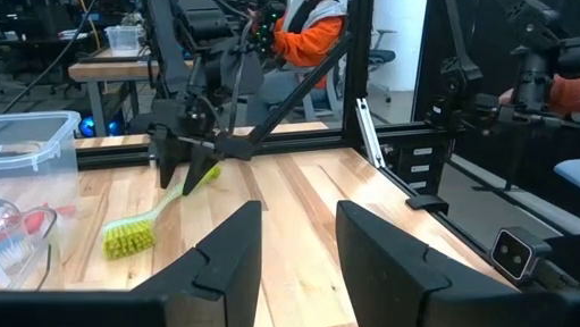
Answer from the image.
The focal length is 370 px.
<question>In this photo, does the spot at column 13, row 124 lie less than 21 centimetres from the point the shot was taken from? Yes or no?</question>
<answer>no</answer>
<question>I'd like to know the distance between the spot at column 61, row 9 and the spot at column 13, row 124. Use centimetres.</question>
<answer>381.3 centimetres</answer>
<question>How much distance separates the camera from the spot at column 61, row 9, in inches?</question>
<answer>136.1 inches</answer>
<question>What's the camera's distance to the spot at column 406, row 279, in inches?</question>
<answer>2.6 inches</answer>
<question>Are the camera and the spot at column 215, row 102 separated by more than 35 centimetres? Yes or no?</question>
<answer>yes</answer>
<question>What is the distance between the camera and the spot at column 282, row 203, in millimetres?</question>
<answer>577 millimetres</answer>
